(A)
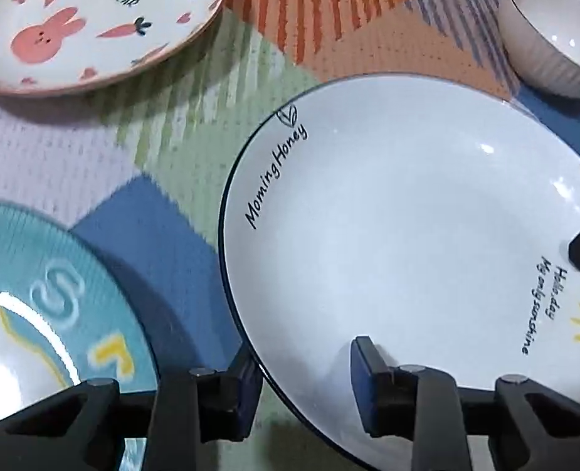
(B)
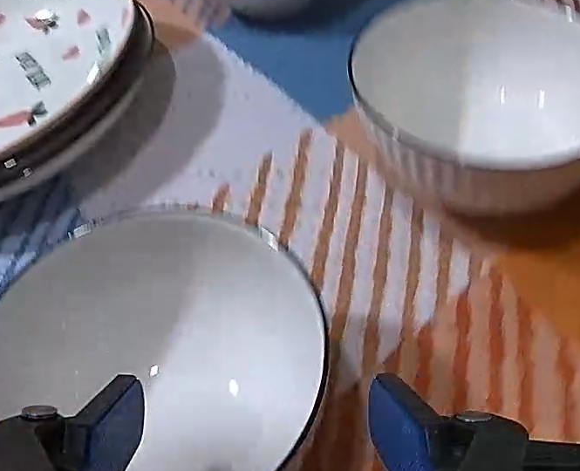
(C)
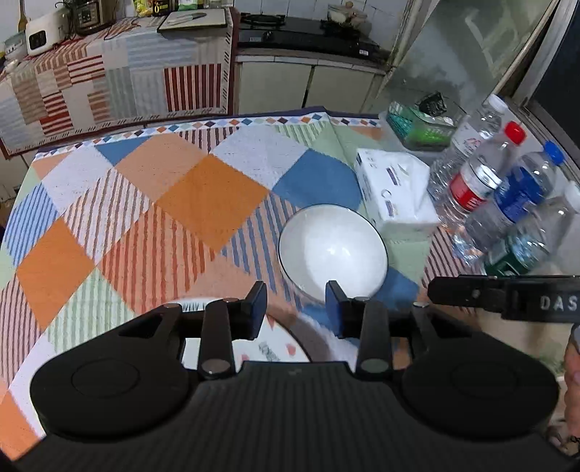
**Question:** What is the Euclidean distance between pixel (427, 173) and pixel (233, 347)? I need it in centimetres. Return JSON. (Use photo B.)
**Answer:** {"value_cm": 9.6}

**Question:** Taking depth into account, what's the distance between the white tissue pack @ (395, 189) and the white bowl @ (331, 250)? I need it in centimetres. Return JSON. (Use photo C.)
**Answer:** {"value_cm": 12.2}

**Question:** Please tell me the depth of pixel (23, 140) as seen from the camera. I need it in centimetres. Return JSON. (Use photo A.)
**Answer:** {"value_cm": 23.6}

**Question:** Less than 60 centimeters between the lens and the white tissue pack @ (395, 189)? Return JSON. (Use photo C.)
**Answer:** {"value": true}

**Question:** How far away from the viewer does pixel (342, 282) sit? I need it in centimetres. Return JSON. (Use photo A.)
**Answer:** {"value_cm": 17.6}

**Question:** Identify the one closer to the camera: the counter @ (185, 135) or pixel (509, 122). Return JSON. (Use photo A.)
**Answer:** {"value": "pixel (509, 122)"}

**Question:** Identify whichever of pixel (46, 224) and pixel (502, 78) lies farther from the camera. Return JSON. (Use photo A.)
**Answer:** {"value": "pixel (502, 78)"}

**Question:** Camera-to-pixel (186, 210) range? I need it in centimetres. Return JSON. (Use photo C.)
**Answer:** {"value_cm": 34.1}

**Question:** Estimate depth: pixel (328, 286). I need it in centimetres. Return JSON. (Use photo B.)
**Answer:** {"value_cm": 26.5}

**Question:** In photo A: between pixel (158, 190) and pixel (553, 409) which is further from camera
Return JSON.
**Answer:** {"value": "pixel (158, 190)"}

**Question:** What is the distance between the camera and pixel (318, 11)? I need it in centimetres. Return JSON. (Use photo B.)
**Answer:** {"value_cm": 39.8}

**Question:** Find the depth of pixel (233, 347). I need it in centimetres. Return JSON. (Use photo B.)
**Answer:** {"value_cm": 23.0}

